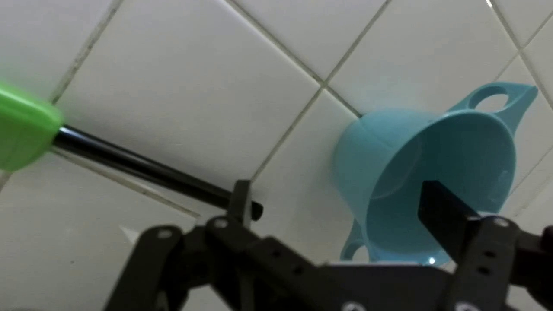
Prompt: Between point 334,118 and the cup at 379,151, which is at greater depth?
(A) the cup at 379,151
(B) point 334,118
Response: (B)

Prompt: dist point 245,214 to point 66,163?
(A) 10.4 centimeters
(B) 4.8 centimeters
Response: (A)

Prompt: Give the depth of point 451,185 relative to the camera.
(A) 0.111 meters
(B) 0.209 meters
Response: (B)

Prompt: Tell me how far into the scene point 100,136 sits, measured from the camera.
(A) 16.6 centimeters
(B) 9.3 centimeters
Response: (A)

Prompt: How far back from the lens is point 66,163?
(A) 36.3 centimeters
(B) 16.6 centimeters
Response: (B)

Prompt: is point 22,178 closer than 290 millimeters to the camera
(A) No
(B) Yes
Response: (B)

